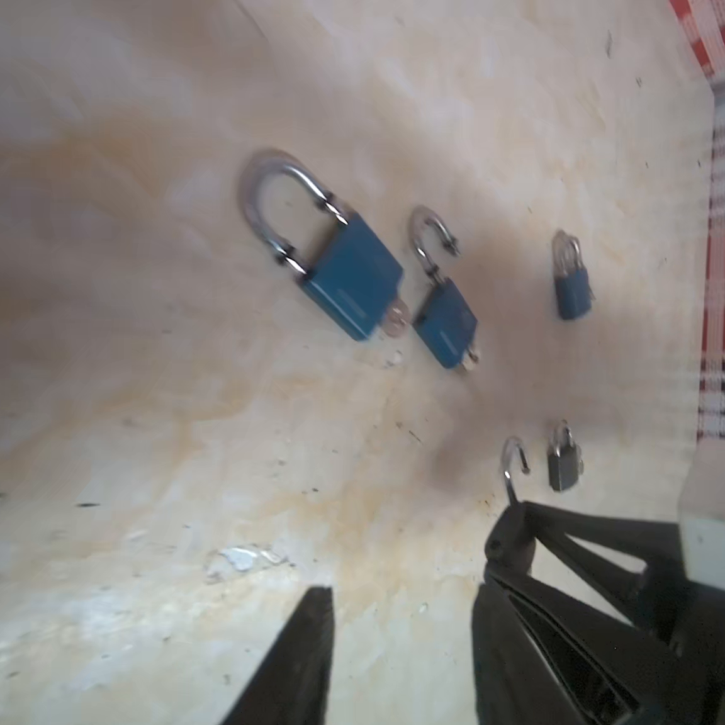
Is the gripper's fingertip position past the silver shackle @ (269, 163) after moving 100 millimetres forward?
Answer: no
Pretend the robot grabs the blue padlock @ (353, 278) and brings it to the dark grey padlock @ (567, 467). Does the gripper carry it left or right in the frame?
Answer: right
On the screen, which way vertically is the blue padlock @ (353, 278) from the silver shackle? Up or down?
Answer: down
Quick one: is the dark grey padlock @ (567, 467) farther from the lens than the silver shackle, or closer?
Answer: farther
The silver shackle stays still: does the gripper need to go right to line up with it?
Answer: no
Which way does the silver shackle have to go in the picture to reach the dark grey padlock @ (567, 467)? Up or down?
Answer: down
